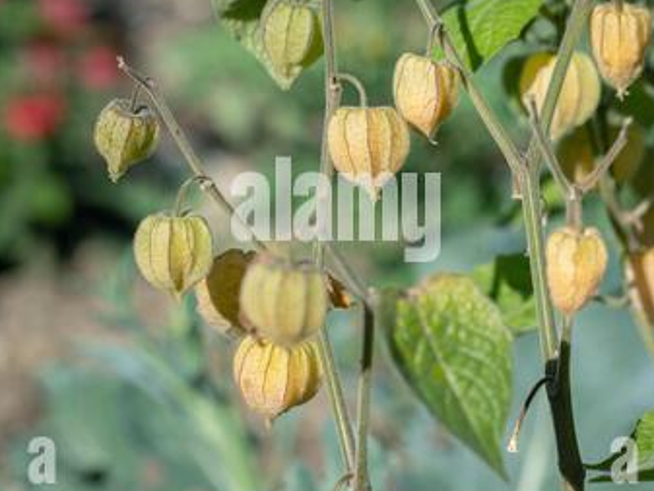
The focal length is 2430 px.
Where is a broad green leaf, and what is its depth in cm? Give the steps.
Pixel: (457, 360)
Edge pixels: (427, 280), (501, 476)
Size in pixels = √((501 − 427)² + (476 − 280)²) = 210 px
True size ≈ 8.2 cm
Depth = focal length × true size ÷ size in pixels = 2430 × 8.2 ÷ 210 = 94.9 cm
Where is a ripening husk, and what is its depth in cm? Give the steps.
Pixel: (620, 41)
Edge pixels: (620, 98), (621, 2)
Size in pixels = √((621 − 620)² + (98 − 2)²) = 96 px
True size ≈ 3.7 cm
Depth = focal length × true size ÷ size in pixels = 2430 × 3.7 ÷ 96 = 93.7 cm
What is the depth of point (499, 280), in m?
1.075
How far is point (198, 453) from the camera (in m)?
1.504
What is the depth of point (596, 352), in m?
1.443
